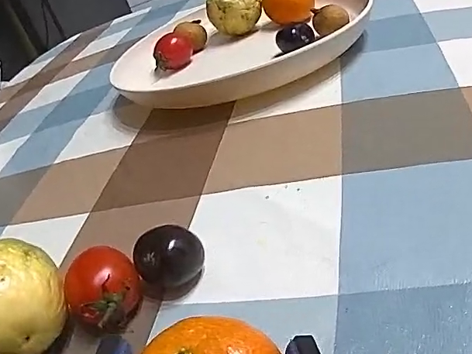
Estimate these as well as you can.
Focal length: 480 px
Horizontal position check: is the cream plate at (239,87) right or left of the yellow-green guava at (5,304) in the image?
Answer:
right
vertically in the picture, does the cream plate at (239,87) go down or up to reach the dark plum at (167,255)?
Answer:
down
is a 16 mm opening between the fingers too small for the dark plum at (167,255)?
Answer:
yes
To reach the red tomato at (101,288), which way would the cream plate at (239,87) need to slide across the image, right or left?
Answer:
left
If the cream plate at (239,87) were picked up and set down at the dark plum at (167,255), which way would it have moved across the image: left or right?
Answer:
left
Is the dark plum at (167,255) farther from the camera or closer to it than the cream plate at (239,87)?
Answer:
closer
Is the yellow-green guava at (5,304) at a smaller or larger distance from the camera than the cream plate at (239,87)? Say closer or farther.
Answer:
closer
